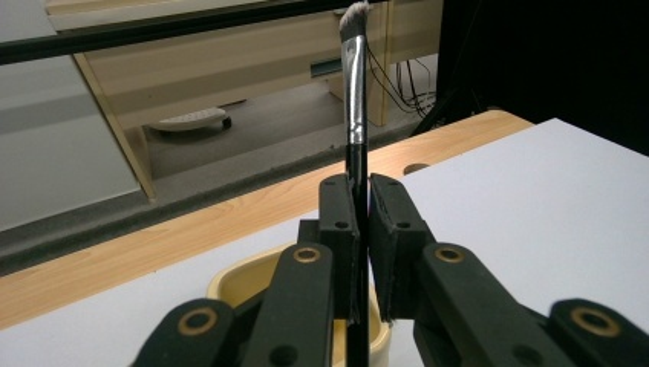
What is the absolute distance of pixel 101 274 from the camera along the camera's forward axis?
1.151 feet

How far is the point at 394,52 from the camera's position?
1587mm

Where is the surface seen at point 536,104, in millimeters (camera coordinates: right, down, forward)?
(892, -327, 1377)

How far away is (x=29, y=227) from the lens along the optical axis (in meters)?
1.262

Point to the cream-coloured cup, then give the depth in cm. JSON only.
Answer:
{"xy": [253, 283], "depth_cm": 20.2}

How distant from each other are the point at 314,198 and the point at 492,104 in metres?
1.414

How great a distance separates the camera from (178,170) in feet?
5.206

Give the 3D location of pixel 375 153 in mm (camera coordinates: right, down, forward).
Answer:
(79, -44, 503)

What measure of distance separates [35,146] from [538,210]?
141.6 centimetres

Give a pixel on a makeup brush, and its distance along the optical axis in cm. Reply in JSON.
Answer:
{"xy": [354, 98], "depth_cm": 11.0}

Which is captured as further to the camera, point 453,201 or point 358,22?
point 453,201

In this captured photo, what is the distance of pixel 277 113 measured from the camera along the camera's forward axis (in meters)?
1.999

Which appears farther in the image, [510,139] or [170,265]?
[510,139]

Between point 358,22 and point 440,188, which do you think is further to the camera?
point 440,188

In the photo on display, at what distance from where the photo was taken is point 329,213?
8.5cm

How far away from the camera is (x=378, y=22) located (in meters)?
1.451

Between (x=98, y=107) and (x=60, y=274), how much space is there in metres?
0.987

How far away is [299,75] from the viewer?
4.668 feet

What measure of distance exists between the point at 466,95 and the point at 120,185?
1.480 meters
